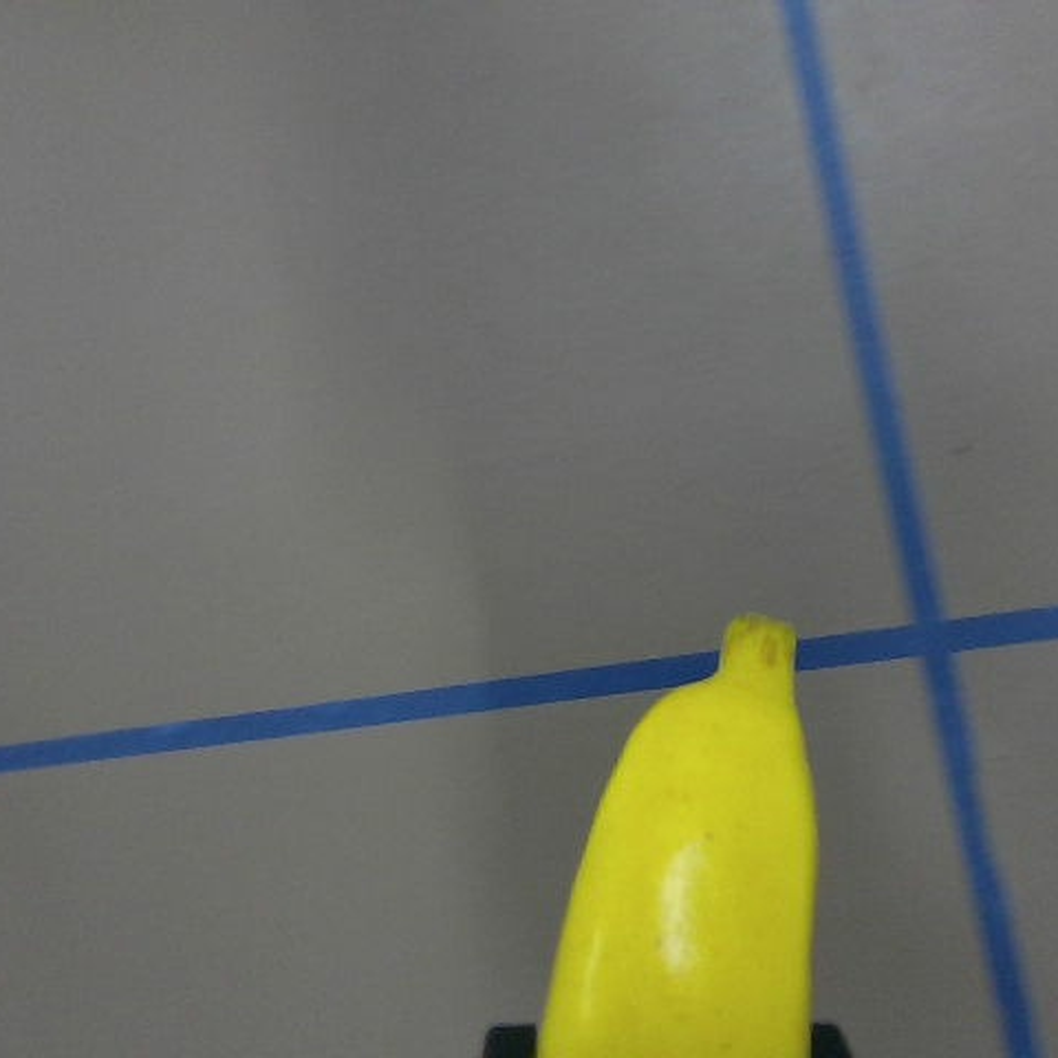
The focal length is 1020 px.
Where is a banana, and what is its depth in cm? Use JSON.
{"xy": [688, 924], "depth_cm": 14.1}
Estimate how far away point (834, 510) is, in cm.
32.8
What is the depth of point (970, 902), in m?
0.312
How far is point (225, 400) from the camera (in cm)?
37.6
